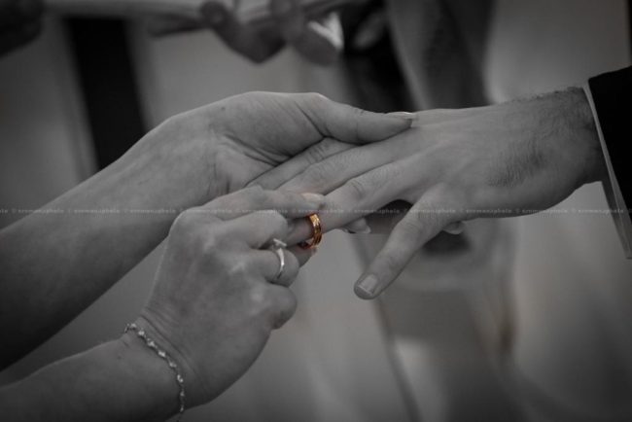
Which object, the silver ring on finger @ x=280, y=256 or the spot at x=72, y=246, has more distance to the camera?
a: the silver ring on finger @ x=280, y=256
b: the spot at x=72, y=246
b: the spot at x=72, y=246
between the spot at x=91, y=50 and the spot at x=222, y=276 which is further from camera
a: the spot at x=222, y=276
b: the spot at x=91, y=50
b: the spot at x=91, y=50
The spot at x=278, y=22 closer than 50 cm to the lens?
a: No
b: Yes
a: No
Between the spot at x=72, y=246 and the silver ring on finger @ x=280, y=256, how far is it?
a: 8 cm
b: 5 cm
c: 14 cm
c: 14 cm
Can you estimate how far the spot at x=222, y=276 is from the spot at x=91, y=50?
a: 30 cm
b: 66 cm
a: 30 cm
